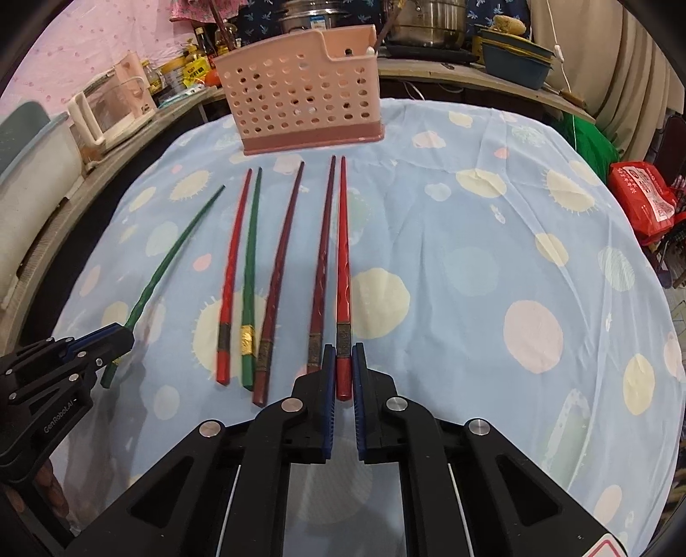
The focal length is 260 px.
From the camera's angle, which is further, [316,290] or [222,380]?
[316,290]

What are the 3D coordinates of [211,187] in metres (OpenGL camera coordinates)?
(-0.157, 0.118, -0.268)

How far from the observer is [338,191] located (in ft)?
0.73

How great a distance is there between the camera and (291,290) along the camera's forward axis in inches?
6.78

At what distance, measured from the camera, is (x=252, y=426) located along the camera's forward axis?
2.61 inches

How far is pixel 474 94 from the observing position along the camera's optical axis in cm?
51.2

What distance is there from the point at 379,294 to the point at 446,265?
50 mm

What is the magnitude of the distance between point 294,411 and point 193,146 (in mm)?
459

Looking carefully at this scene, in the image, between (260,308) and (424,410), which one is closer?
(424,410)

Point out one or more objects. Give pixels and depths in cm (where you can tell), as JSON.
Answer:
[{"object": "red chopstick", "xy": [343, 249], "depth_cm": 18.2}, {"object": "red bag", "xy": [643, 202]}]

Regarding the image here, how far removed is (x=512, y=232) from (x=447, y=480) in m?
0.19

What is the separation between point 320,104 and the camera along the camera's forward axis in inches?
9.48

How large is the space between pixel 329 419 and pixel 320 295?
98mm

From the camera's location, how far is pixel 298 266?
183 mm

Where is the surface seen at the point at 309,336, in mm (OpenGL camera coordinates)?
(-20, -28, -151)

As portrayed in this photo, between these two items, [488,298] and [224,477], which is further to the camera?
[488,298]

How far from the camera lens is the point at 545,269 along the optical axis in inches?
6.00

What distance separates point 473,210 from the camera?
19.1 centimetres
